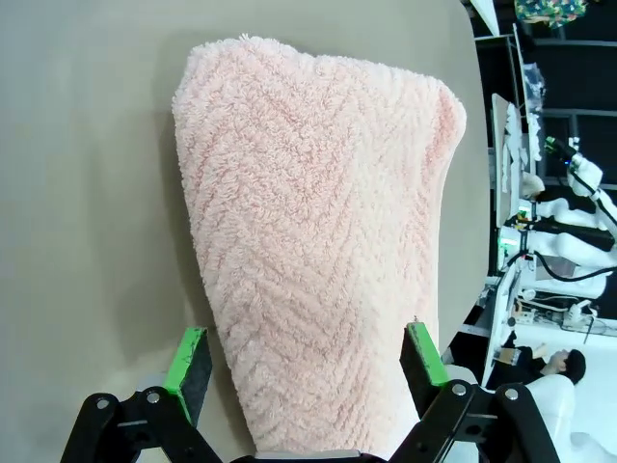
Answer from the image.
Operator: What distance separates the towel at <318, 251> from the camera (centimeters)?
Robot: 13.3 centimeters.
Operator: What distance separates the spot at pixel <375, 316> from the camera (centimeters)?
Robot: 16.0 centimeters.
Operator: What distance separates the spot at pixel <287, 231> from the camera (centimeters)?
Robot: 12.7 centimeters.
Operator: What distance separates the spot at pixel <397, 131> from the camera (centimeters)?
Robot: 16.6 centimeters.
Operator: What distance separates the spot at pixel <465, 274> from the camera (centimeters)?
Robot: 54.7 centimeters.
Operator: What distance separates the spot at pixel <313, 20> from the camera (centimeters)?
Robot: 21.1 centimeters.
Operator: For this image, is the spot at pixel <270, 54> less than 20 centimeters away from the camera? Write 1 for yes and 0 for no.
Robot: 1
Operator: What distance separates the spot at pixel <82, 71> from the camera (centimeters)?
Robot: 10.9 centimeters.
